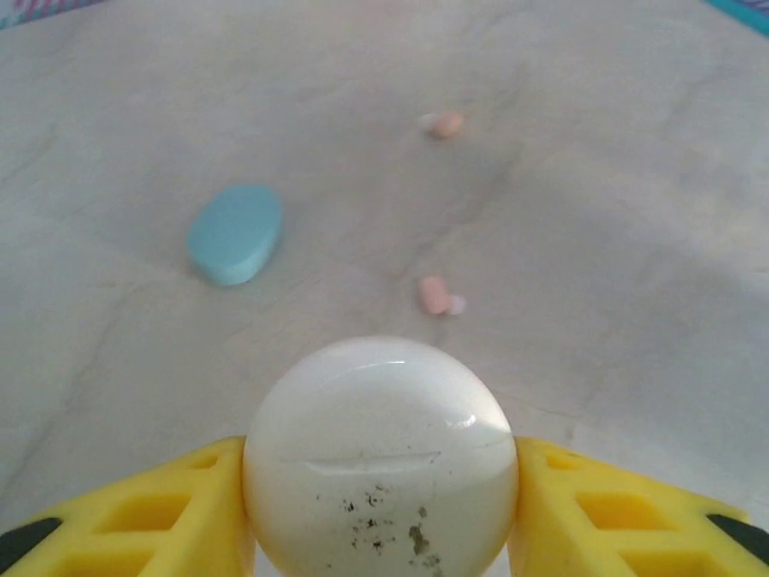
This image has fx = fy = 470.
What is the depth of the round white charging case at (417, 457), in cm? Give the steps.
Real size ≈ 4.6 cm
Endpoints: (244, 457), (516, 457)
Size in pixels = 516 - 244 = 272 px
Distance from the camera = focal length · real size / size in pixels = 470 · 4.6 / 272 = 7.9 cm
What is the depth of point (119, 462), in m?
0.211
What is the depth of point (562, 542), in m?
0.060
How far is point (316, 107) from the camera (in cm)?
34.0
